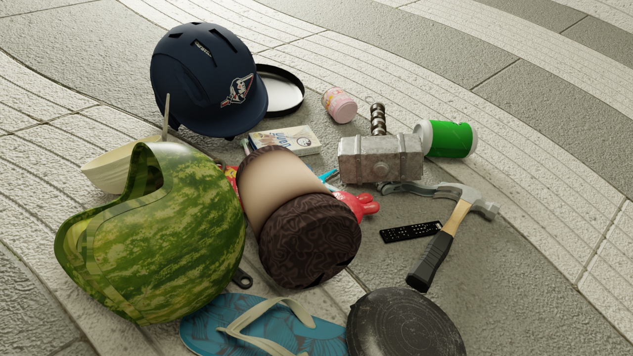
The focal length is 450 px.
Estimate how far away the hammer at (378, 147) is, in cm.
106.2
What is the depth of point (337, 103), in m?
1.112
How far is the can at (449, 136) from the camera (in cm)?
109.5
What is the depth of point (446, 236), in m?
0.864
